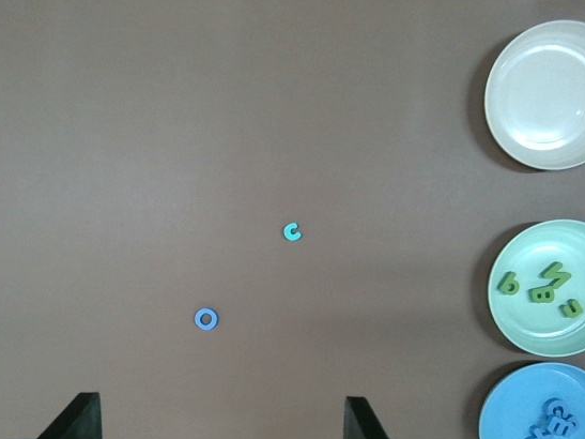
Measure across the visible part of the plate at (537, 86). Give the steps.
True span ≈ 19.1 cm
Opposite edges: (536, 26), (536, 167)
Span in pixels = 167 − 26 = 141 px
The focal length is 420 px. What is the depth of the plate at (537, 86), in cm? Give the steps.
Depth = focal length × true span / span in pixels = 420 × 19.1 / 141 = 56.9 cm
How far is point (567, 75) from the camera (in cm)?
58.3
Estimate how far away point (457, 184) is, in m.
0.602
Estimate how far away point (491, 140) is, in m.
0.596
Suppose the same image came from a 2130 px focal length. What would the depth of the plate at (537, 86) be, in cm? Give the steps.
Depth = focal length × true span / span in pixels = 2130 × 19.1 / 141 = 288.5 cm
